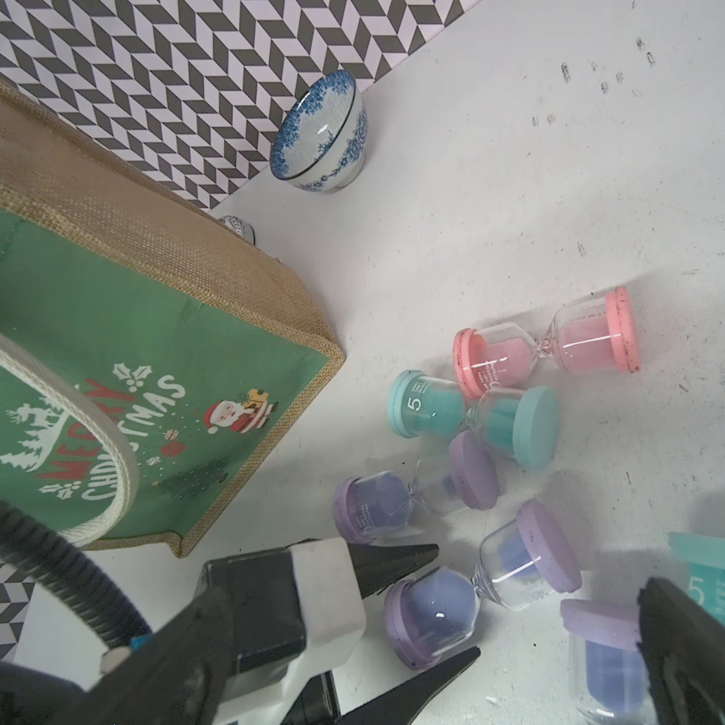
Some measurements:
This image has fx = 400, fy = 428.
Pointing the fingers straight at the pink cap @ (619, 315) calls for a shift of 105 millimetres right and 23 millimetres up.
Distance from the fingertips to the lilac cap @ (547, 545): 127 millimetres.
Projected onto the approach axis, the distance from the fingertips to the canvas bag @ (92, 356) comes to 166 millimetres.
